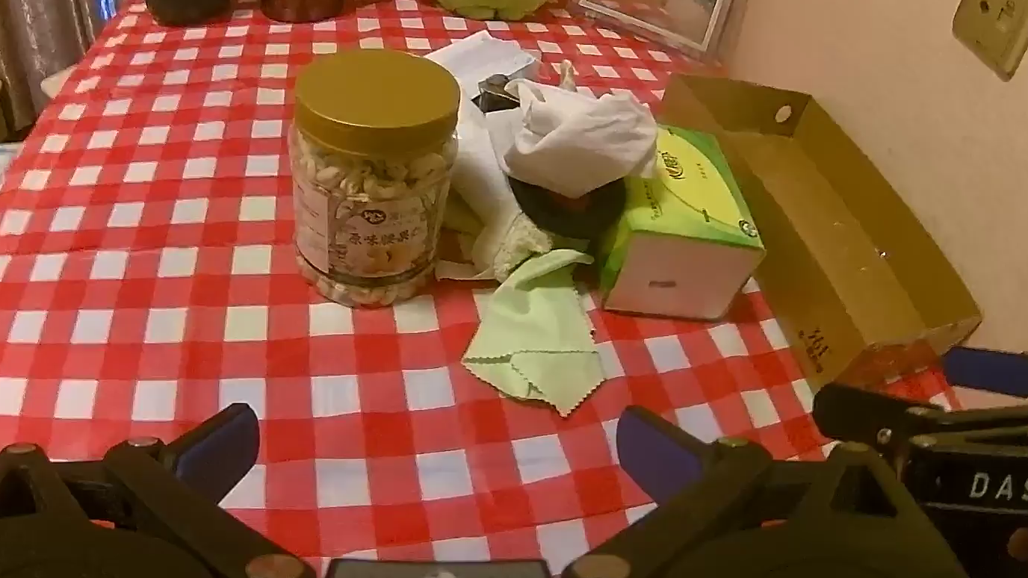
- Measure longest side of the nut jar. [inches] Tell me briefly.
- 6.4 inches.
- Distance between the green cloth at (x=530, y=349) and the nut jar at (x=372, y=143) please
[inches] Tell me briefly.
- Close to 6.1 inches.
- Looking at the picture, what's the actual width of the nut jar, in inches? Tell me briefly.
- That'd be about 3.5 inches.
